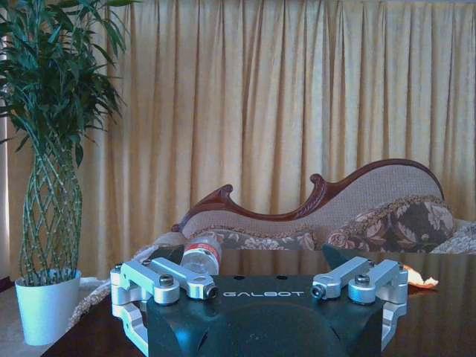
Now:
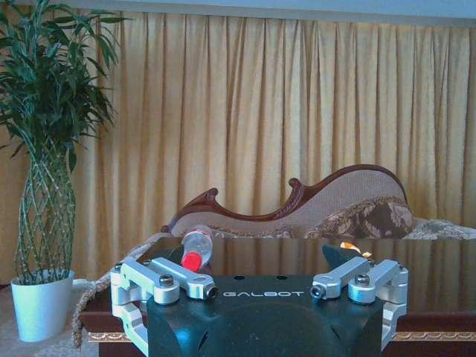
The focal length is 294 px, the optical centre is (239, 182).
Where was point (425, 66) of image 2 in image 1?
[465, 48]
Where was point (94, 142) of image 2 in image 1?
[104, 135]
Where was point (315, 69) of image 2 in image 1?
[340, 54]
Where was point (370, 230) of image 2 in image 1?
[404, 233]
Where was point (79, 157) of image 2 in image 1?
[88, 151]
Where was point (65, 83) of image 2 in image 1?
[68, 72]
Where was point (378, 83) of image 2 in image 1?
[410, 69]
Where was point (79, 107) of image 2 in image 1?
[84, 98]
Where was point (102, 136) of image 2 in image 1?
[111, 129]
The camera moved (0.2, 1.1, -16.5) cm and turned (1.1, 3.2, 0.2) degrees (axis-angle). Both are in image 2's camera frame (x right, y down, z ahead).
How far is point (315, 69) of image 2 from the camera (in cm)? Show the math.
Same point in image 1: (340, 54)
Lens distortion: small
Without the rotation = (340, 54) rotated by (-1.1, -3.2, -0.2) degrees = (321, 62)
Parallax in y = 62 - 69 = -7 px, too small to triangulate
Depth ≈ 258.1 cm
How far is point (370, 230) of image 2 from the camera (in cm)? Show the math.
Same point in image 1: (404, 233)
Lens distortion: small
Without the rotation = (404, 233) rotated by (-1.1, -3.2, -0.2) degrees = (384, 237)
Parallax in x = 384 - 370 = 14 px
Pixels from centre = 384 - 239 = 145 px
Depth = (focal length × move right - pixels from centre × move ahead) / parallax = (294 × 0.2 - 145 × (-16.5)) / 14 = (58.8 - (-2392.5)) / 14 = 2451.3 / 14 = 175.1 cm
